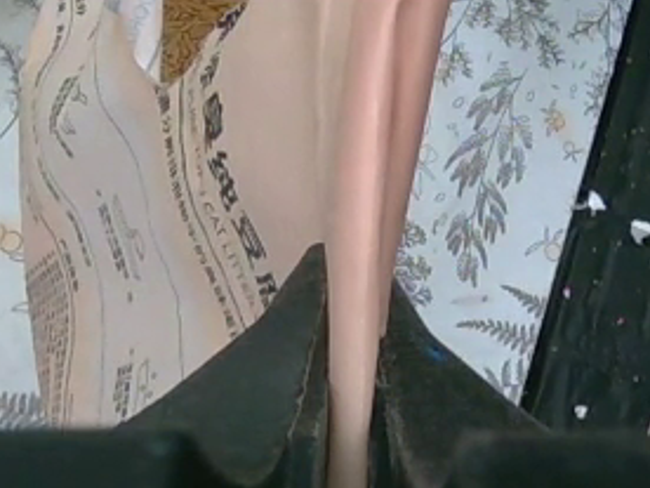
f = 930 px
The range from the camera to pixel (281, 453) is 73 millimetres.
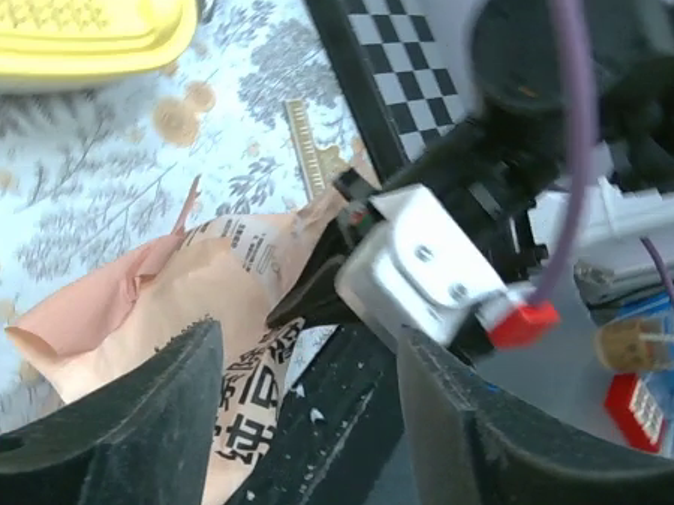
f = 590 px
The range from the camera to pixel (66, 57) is 370 millimetres.
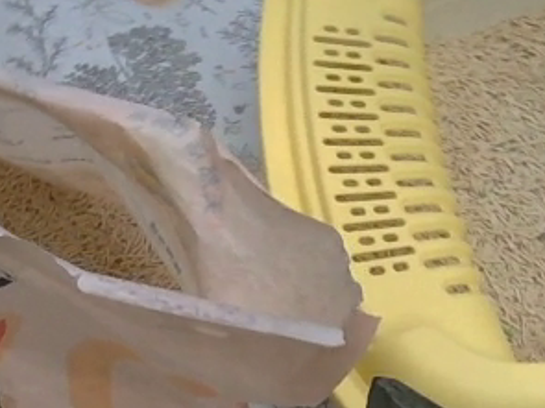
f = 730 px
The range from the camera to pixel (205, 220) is 173 millimetres.
